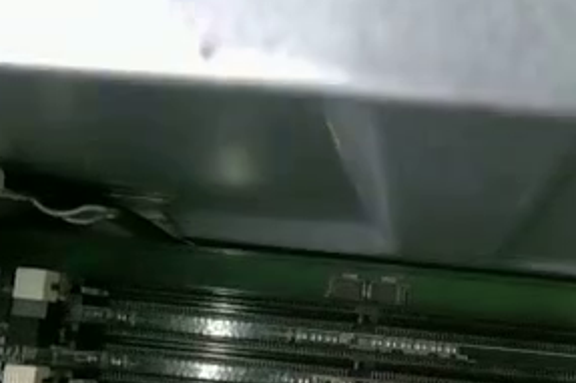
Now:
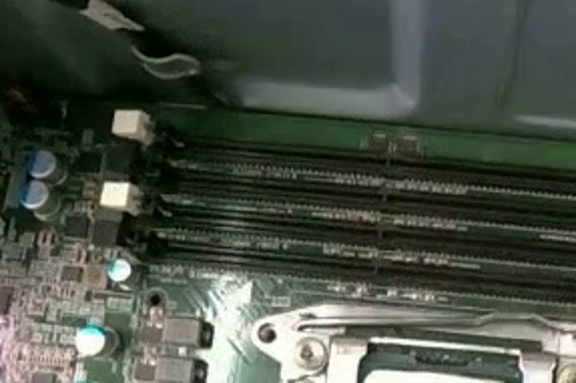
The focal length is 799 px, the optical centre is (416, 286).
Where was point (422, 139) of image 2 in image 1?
[404, 281]
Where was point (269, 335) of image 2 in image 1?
out of view
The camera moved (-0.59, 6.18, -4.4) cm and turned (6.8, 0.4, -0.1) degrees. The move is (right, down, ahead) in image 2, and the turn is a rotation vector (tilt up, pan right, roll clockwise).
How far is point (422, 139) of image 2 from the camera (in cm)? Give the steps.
In image 1: (404, 281)
Lens distortion: small
Without the rotation = (404, 281) rotated by (-6.8, -0.4, 0.1) degrees = (398, 376)
Parallax in y = 376 - 139 = 237 px
Pixels from centre = 376 - 286 = 90 px
Depth = (focal length * move down - pixels from centre * move ahead) / parallax = (799 * 6.18 - 90 * (-4.4)) / 237 = (4937.82 - (-396)) / 237 = 5333.82 / 237 = 22.5 cm
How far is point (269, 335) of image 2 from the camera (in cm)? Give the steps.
In image 1: out of view, so can't triangulate
Depth by eye: about 21.5 cm
